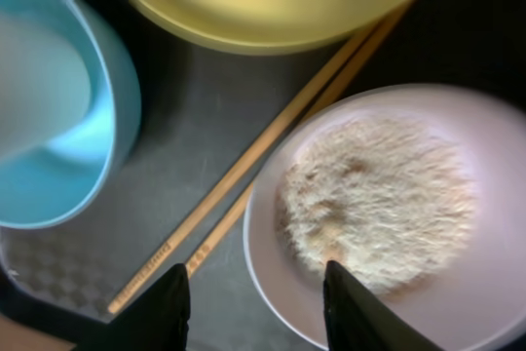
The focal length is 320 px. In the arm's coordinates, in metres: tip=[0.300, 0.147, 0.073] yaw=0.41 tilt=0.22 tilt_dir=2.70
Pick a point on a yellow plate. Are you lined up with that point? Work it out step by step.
Yellow plate: at (254, 27)
Spot straight below the gripper: (272, 201)
Offset right in the image ≈ -0.010 m
Offset up in the image ≈ 0.086 m
Image right, in the arm's axes = (cos(yaw), sin(yaw)) = (cos(0.41), sin(0.41)) = (0.917, 0.399)
Image up, in the arm's axes = (-sin(yaw), cos(yaw)) = (-0.399, 0.917)
Move = offset right * image right + offset up * image up = -0.010 * (0.917, 0.399) + 0.086 * (-0.399, 0.917) = (-0.043, 0.075) m
Goal = tip + move = (0.300, 0.147) + (-0.043, 0.075) = (0.257, 0.222) m
Length of the move = sqrt((-0.043)^2 + 0.075^2) = 0.086 m
Lined up (within 0.02 m)? 0.086 >= 0.02, so no
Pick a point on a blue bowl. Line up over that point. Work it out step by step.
Blue bowl: at (31, 193)
Spot straight below the gripper: (272, 201)
Offset right in the image ≈ -0.127 m
Offset up in the image ≈ 0.005 m
Image right, in the arm's axes = (cos(yaw), sin(yaw)) = (cos(0.41), sin(0.41)) = (0.917, 0.399)
Image up, in the arm's axes = (-sin(yaw), cos(yaw)) = (-0.399, 0.917)
Move = offset right * image right + offset up * image up = -0.127 * (0.917, 0.399) + 0.005 * (-0.399, 0.917) = (-0.118, -0.046) m
Goal = tip + move = (0.300, 0.147) + (-0.118, -0.046) = (0.182, 0.101) m
Length of the move = sqrt((-0.118)^2 + (-0.046)^2) = 0.127 m
Lined up before moving (within 0.02 m)? 0.127 >= 0.02, so no
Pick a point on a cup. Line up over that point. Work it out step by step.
Cup: at (16, 84)
Spot straight below the gripper: (272, 201)
Offset right in the image ≈ -0.092 m
Offset up in the image ≈ 0.060 m
Image right, in the arm's axes = (cos(yaw), sin(yaw)) = (cos(0.41), sin(0.41)) = (0.917, 0.399)
Image up, in the arm's axes = (-sin(yaw), cos(yaw)) = (-0.399, 0.917)
Move = offset right * image right + offset up * image up = -0.092 * (0.917, 0.399) + 0.060 * (-0.399, 0.917) = (-0.108, 0.018) m
Goal = tip + move = (0.300, 0.147) + (-0.108, 0.018) = (0.192, 0.165) m
Length of the move = sqrt((-0.108)^2 + 0.018^2) = 0.109 m
Lined up before moving (within 0.02 m)? 0.109 >= 0.02, so no
